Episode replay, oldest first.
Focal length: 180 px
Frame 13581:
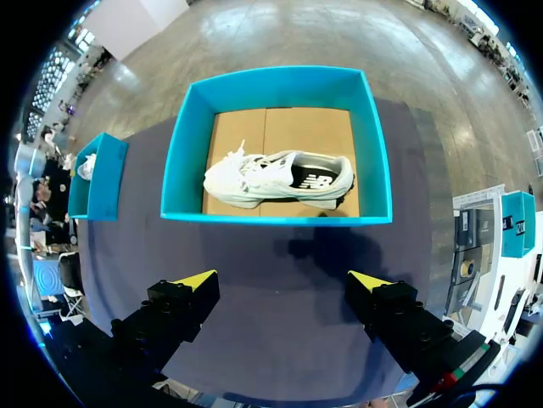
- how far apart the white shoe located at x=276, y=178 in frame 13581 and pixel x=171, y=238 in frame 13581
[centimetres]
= 33.7
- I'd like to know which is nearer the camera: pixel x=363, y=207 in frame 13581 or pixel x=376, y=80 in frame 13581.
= pixel x=363, y=207 in frame 13581
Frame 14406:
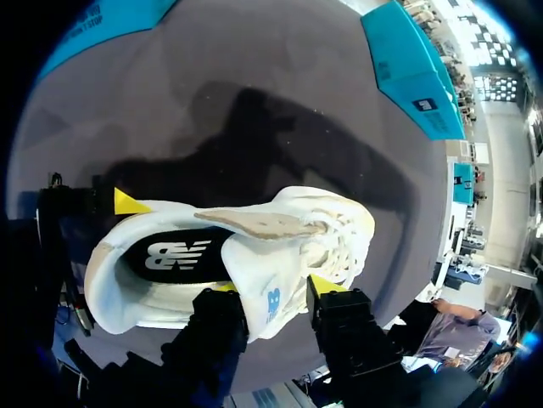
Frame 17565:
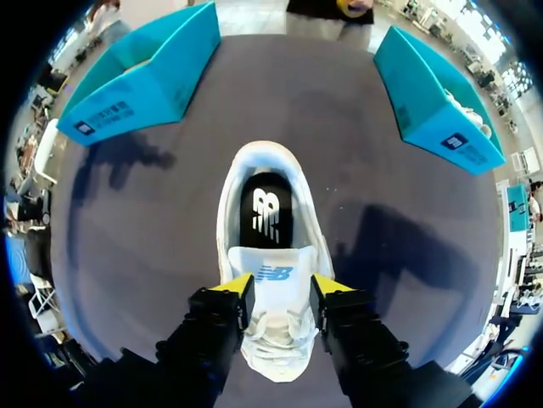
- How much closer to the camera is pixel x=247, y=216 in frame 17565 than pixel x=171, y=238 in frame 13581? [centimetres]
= 20.5
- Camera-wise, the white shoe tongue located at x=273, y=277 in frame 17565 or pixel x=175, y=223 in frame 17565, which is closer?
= white shoe tongue located at x=273, y=277 in frame 17565
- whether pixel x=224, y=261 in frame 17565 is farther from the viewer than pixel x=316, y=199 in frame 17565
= no
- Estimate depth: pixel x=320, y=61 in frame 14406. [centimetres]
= 20.2
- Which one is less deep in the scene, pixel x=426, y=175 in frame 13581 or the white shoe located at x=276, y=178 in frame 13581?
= white shoe located at x=276, y=178 in frame 13581
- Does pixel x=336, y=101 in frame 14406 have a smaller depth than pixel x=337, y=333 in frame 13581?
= yes
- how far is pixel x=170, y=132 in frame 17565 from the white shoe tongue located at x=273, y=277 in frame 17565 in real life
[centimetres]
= 28.5
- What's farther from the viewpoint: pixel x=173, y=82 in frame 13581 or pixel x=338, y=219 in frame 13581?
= pixel x=173, y=82 in frame 13581
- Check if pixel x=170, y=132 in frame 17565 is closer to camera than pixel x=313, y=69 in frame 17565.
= yes
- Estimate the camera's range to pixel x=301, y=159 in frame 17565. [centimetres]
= 24.9
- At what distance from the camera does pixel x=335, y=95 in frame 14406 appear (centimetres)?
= 22.1
